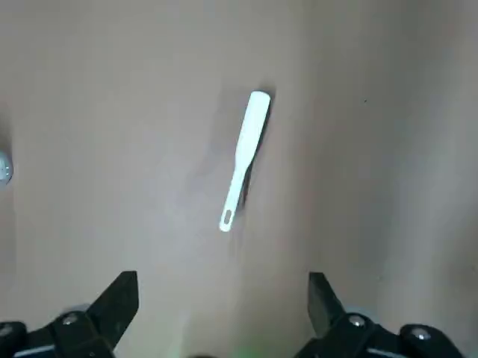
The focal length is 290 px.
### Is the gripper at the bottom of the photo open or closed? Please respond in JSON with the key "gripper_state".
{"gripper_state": "open"}

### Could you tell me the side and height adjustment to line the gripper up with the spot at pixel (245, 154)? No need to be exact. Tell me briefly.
Move 11 millimetres to the right and 55 millimetres up.

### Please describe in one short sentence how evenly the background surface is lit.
The surface is lit unevenly, with soft bright patches and darker shaded areas.

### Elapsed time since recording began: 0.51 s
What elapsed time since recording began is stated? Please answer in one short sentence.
The stated elapsed time is 0.51 s.

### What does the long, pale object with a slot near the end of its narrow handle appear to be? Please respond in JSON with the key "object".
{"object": "spatula"}

